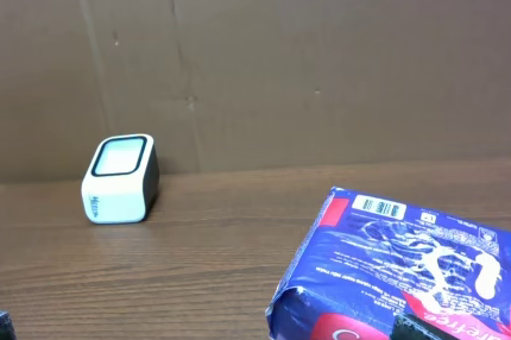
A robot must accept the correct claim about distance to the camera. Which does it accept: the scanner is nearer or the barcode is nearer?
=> The barcode is nearer.
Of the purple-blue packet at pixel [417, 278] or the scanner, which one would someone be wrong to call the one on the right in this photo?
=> The scanner.
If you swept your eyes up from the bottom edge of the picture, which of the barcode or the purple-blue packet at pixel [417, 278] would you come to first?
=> The purple-blue packet.
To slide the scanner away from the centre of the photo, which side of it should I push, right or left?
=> Right.
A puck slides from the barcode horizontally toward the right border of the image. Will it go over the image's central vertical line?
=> No.
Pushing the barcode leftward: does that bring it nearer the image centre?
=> Yes.
